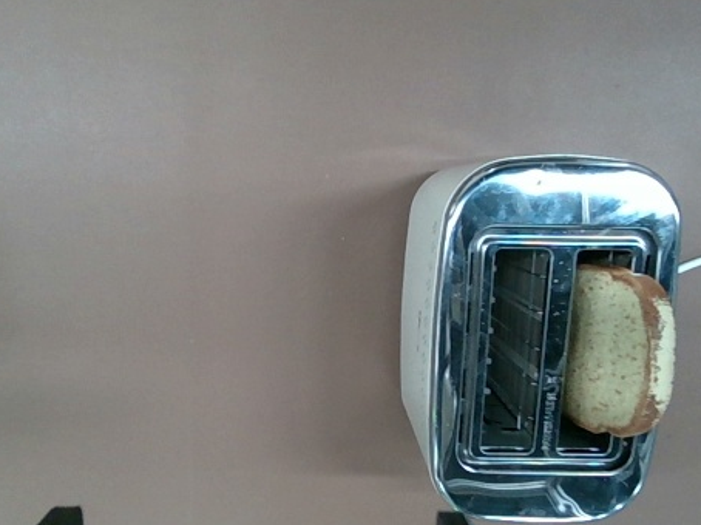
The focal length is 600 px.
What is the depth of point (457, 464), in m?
0.409
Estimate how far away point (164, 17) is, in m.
0.519
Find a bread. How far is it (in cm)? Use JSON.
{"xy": [621, 334], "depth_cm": 35.9}
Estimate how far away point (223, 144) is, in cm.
53.9
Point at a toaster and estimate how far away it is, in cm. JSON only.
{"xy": [502, 233], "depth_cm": 37.2}
